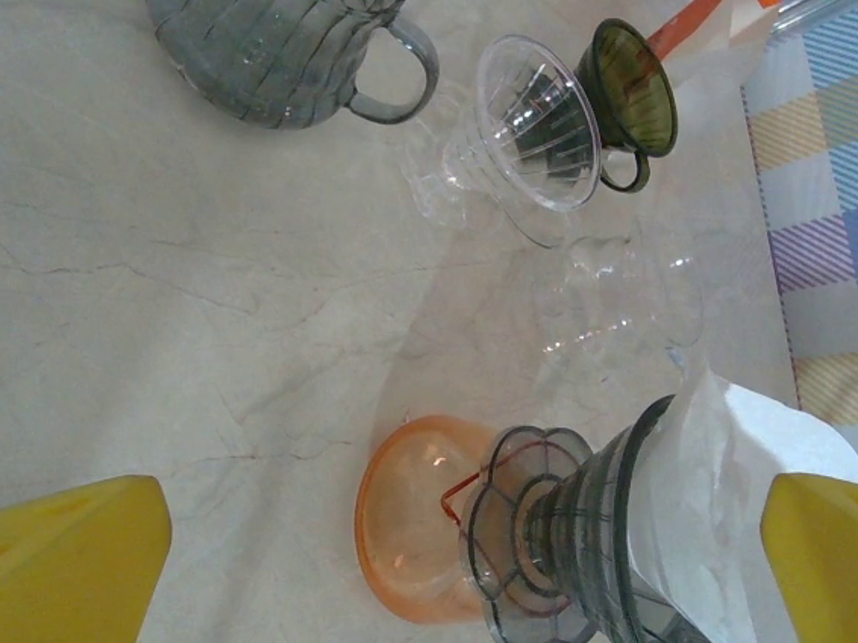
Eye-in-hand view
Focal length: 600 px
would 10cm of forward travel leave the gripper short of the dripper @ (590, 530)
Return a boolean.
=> false
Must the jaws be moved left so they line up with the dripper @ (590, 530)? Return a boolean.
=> false
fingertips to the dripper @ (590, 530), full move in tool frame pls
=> right 4.3cm, down 9.0cm, forward 7.4cm
